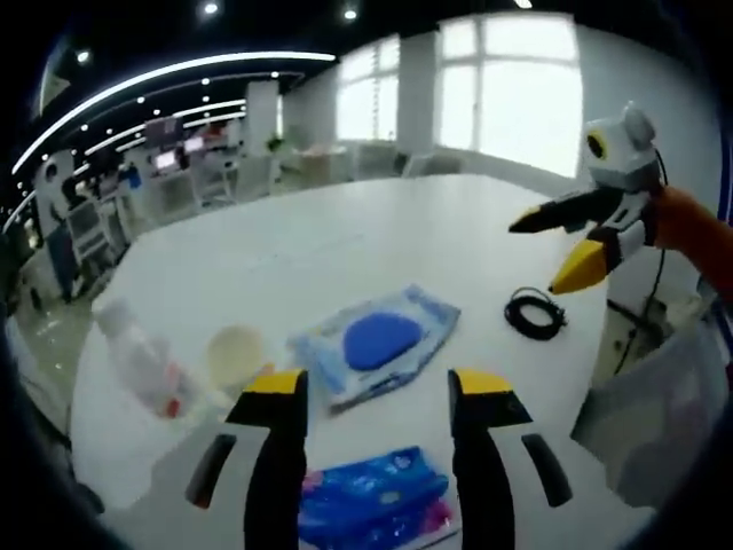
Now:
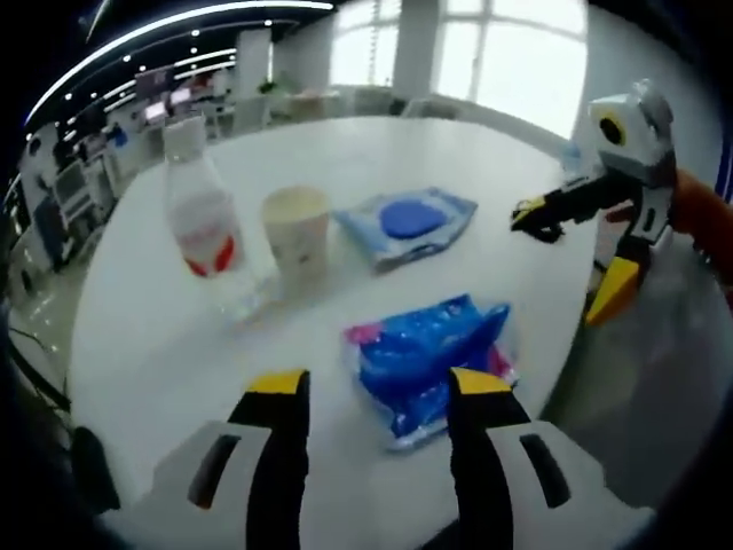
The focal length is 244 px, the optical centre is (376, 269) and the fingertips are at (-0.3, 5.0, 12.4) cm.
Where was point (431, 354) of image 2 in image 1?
[371, 509]
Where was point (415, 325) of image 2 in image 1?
[359, 480]
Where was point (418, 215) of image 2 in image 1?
[387, 336]
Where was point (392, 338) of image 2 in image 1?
[331, 492]
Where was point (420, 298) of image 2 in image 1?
[371, 446]
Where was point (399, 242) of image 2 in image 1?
[359, 375]
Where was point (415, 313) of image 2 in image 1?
[362, 464]
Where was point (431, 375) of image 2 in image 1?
[371, 523]
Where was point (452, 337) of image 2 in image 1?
[394, 495]
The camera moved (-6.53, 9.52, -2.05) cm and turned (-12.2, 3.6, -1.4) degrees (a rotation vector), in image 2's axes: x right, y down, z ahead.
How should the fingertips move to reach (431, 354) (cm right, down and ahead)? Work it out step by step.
In image 1: (371, 509)
Lens distortion: too large to triangulate
Estimated depth ≈ 16.6 cm
Right of the camera ≈ 4.0 cm
Down from the camera ≈ 6.2 cm
Offset = (right, down, depth) − fingertips = (4.0, 6.2, 16.6) − (-0.3, 5.0, 12.4) = (4.3, 1.2, 4.2) cm
Between the fingers? no
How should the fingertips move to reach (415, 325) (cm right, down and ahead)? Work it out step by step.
In image 1: (359, 480)
Lens distortion: too large to triangulate
Estimated depth ≈ 20.1 cm
Right of the camera ≈ 3.3 cm
Down from the camera ≈ 4.8 cm
Offset = (right, down, depth) − fingertips = (3.3, 4.8, 20.1) − (-0.3, 5.0, 12.4) = (3.6, -0.2, 7.7) cm
Between the fingers? no
